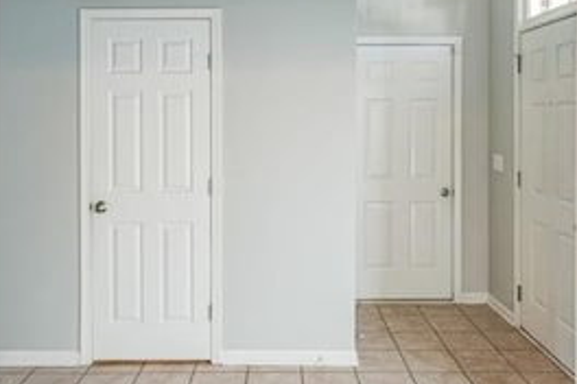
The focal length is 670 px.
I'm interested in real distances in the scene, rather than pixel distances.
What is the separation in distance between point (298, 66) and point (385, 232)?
1851mm

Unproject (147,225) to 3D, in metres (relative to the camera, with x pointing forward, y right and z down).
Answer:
(3.90, -0.81, 0.18)

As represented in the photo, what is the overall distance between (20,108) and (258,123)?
4.50ft

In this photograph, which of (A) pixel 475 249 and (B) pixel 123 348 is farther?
(A) pixel 475 249

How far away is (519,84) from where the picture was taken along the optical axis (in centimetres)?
441

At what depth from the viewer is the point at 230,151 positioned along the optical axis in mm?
3834

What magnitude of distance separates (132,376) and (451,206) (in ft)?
8.59

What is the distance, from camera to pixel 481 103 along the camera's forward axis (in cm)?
501

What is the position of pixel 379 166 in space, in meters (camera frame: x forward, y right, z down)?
(5.06, 0.69, -0.21)

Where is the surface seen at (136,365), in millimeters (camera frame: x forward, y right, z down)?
(3941, -866, 976)

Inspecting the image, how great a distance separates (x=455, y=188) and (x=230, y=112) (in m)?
2.07

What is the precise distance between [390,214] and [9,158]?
271 cm

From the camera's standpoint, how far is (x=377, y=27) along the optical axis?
491cm

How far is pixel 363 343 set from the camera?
428cm

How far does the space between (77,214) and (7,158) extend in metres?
0.52

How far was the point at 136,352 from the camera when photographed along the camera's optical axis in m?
3.97

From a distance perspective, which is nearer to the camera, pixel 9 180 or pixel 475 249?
pixel 9 180

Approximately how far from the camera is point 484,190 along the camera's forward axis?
16.6ft

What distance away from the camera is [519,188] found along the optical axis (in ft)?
14.7

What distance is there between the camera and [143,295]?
3.94 metres
